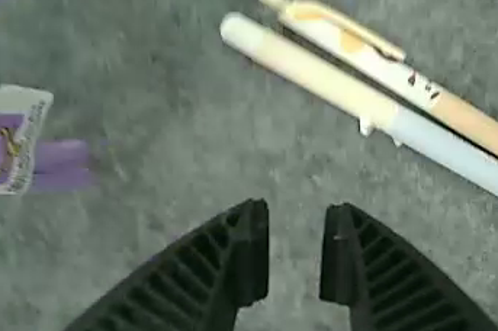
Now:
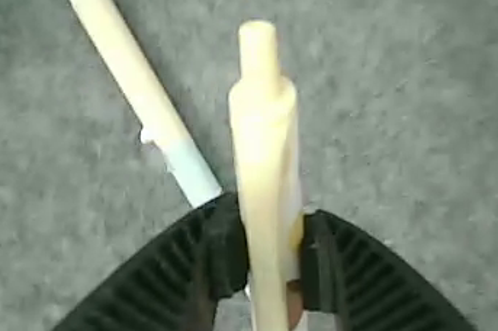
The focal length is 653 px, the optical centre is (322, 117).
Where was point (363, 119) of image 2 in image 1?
out of view
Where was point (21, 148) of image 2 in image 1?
[207, 193]
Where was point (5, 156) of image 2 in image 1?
[193, 203]
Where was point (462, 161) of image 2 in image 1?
out of view
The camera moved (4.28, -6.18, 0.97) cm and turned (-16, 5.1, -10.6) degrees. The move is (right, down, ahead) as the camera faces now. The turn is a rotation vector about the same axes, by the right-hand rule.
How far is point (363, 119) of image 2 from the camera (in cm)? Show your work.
Match in image 1: out of view, so can't triangulate
Estimated depth ~ 24.2 cm
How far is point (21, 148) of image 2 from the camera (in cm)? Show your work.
Match in image 1: (207, 193)
Lens distortion: small
Corrected for the turn = (207, 193) rotated by (16, -5.1, 10.6) degrees = (149, -19)
Shift in y = -19 - 148 = -167 px
Pixels from centre = -19 - 117 = -136 px
Depth = (focal length * move down - pixels from centre * move ahead) / shift = (653 * (-6.18) - (-136) * 0.97) / (-167) = (-4035.54 - (-131.92)) / (-167) = -3903.62 / (-167) = 23.4 cm
